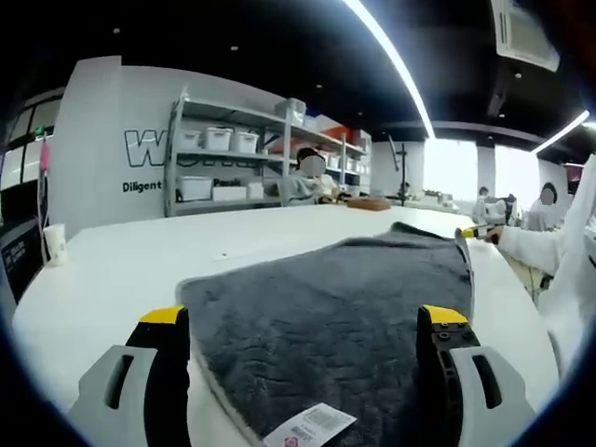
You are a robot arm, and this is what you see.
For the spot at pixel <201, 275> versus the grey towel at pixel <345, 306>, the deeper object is the spot at pixel <201, 275>.
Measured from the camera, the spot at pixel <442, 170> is 4.688 m away.
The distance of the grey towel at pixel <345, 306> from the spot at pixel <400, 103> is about 4.698 m.
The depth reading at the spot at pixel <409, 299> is 0.223 m.
